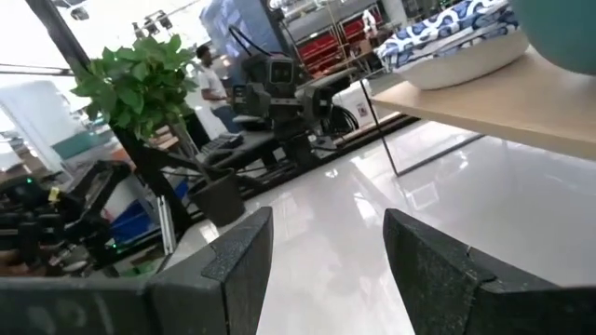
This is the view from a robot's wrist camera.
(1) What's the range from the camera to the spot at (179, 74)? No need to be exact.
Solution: roughly 56cm
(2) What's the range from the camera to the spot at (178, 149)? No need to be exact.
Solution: roughly 71cm
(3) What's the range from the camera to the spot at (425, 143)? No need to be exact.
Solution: roughly 56cm
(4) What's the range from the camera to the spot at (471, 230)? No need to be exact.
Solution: roughly 33cm
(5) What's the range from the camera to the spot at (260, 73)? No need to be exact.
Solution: roughly 59cm
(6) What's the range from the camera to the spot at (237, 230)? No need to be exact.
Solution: roughly 9cm
